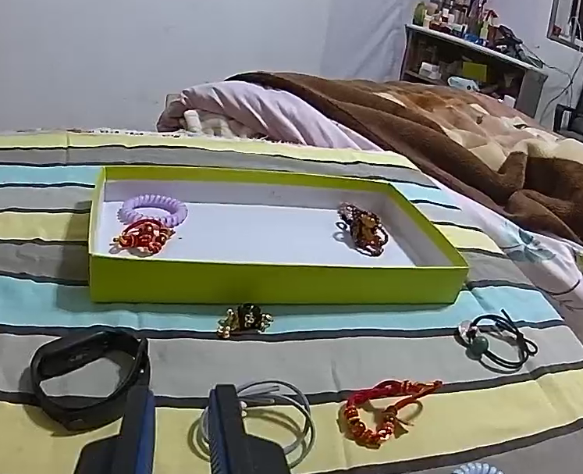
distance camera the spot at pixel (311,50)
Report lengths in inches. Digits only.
77.5

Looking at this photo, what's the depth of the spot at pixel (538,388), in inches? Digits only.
11.9

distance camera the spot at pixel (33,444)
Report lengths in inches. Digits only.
7.2

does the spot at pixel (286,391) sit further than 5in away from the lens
Yes.

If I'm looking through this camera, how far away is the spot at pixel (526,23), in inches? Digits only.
91.4

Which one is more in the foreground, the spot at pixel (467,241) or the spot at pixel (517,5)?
spot at pixel (467,241)

